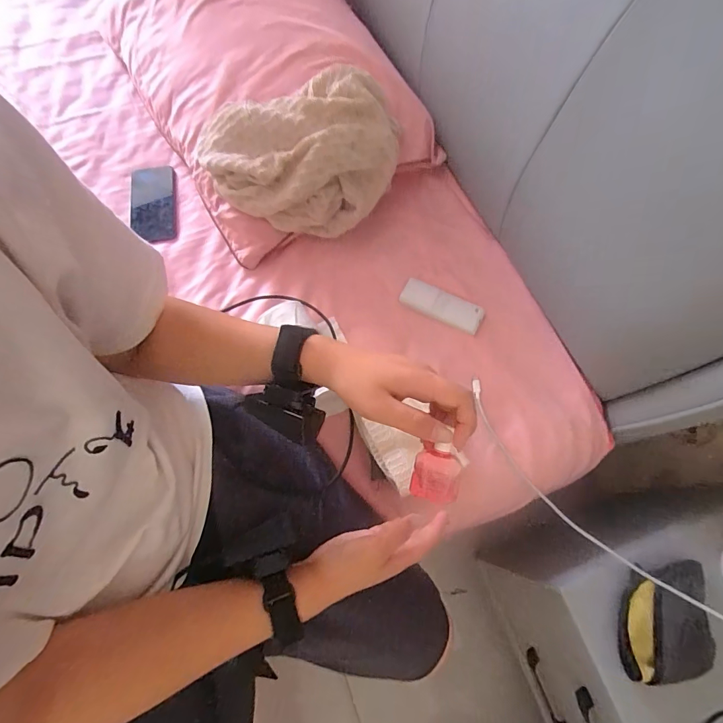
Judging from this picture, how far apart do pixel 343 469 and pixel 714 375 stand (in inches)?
16.40

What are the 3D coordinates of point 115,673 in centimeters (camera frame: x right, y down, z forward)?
(-17.3, 22.0, 27.6)

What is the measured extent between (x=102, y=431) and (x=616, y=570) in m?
0.595

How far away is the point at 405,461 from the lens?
0.481 metres

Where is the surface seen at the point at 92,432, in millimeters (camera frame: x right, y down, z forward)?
(-184, 49, 268)

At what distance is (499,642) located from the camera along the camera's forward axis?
79.6 cm

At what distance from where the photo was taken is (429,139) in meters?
0.638

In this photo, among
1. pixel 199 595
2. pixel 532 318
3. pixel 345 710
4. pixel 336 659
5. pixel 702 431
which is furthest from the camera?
pixel 345 710

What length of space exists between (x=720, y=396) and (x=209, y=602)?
515 mm

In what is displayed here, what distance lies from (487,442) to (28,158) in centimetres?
52.2

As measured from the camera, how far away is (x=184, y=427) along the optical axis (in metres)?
0.397

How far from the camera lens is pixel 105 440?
0.904ft

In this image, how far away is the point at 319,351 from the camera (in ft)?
1.085

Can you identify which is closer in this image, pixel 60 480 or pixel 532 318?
pixel 60 480

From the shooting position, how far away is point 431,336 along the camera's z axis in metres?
0.617

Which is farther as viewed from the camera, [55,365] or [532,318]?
[532,318]

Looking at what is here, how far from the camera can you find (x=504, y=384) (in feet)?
1.876

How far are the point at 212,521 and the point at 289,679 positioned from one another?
659 millimetres

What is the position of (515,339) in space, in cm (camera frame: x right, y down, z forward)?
(23.0, -3.3, 58.6)

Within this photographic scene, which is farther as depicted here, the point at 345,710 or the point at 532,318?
the point at 345,710

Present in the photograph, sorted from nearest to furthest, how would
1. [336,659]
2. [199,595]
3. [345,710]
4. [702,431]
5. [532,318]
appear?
[199,595], [336,659], [532,318], [702,431], [345,710]

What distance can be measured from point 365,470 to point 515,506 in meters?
0.210

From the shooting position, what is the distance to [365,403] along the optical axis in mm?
306
